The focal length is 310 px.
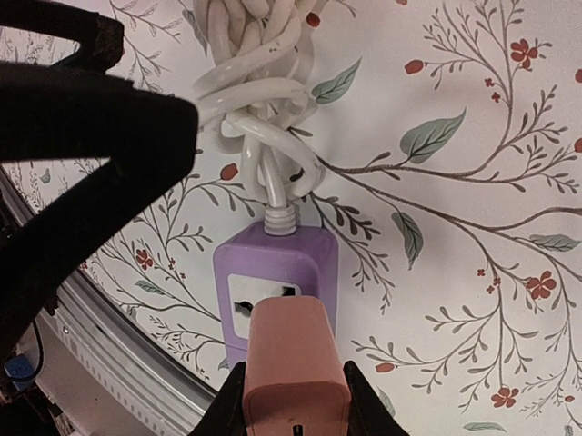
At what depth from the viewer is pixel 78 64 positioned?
7.6cm

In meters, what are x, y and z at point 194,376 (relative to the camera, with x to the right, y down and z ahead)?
(-0.081, 0.132, 0.224)

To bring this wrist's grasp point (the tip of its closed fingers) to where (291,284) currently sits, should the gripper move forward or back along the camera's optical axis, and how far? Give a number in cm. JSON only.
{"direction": "forward", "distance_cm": 2.8}

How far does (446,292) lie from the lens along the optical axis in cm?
12.9

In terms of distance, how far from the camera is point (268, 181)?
127 millimetres

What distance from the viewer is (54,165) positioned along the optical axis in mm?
219

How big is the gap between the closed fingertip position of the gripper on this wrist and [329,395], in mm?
30

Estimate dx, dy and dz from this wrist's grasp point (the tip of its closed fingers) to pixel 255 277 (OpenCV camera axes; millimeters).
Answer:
(-16, -27, 33)

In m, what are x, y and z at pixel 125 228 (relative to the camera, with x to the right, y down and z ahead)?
(-0.116, 0.008, 0.196)

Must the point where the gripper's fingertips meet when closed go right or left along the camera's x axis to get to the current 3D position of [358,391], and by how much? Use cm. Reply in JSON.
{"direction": "right", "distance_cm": 1.6}

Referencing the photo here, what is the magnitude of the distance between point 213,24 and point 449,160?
0.11 meters

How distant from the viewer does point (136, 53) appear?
15.8 cm

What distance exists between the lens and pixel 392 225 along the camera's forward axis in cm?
13.1

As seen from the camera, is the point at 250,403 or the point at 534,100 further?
the point at 534,100

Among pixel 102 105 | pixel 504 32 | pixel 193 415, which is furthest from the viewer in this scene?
pixel 193 415

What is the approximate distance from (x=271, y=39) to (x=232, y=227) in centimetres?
9.7

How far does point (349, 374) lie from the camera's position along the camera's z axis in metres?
0.08

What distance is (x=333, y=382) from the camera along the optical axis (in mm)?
65

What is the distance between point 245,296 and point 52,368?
1.694 feet

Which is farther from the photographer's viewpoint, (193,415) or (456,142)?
(193,415)

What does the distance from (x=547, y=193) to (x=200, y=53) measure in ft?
0.59

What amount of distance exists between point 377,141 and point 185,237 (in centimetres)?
11.9

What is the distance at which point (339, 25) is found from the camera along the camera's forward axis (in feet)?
0.38

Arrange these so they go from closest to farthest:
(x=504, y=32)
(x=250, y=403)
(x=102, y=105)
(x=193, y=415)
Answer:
(x=102, y=105), (x=250, y=403), (x=504, y=32), (x=193, y=415)

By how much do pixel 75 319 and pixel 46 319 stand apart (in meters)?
0.10

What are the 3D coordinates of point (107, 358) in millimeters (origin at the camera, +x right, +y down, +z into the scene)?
(-193, 149, 262)

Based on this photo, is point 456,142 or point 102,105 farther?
point 456,142
